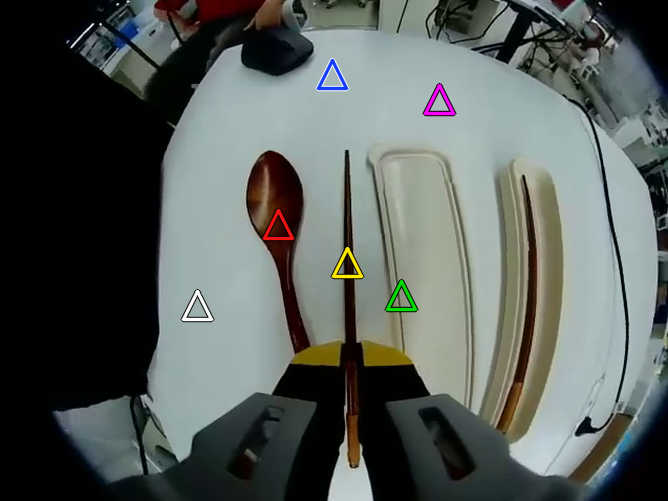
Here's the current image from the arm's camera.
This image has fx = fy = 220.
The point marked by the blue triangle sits 0.161 m from the camera.
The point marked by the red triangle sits 0.137 m from the camera.
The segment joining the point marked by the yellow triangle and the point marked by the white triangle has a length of 0.120 m.
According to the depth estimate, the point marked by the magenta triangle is 0.149 m from the camera.
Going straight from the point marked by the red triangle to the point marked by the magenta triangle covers 0.177 m.
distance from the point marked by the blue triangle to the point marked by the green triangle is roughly 0.200 m
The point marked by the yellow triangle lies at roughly 0.138 m from the camera.
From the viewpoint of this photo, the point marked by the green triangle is 0.133 m away.
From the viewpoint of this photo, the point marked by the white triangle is 0.145 m away.
